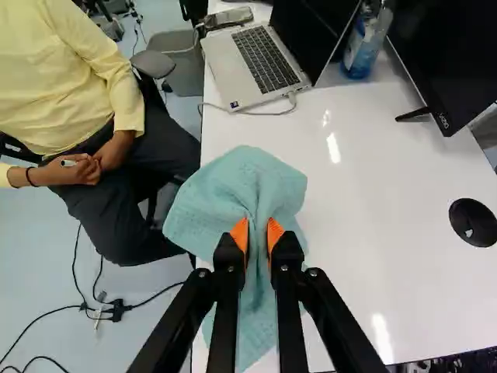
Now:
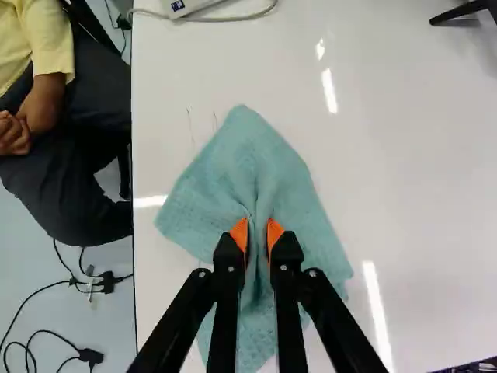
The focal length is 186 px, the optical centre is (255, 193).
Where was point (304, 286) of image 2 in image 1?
on the gripper
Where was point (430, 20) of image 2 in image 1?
[395, 118]
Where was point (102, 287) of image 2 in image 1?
[111, 314]
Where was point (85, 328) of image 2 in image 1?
[86, 358]
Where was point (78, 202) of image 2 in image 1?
[128, 226]
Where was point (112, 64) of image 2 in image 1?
[170, 126]
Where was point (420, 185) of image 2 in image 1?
[391, 224]
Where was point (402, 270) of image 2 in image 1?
[382, 282]
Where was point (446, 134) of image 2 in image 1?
[408, 192]
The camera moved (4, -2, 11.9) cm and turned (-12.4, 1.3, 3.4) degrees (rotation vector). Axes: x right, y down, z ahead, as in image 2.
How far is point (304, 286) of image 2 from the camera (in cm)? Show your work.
In image 1: it moves with the camera, so can't triangulate
Depth ≈ 11.8 cm
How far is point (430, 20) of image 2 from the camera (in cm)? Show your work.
In image 1: (395, 118)
Lens distortion: too large to triangulate
Depth ≈ 25.4 cm
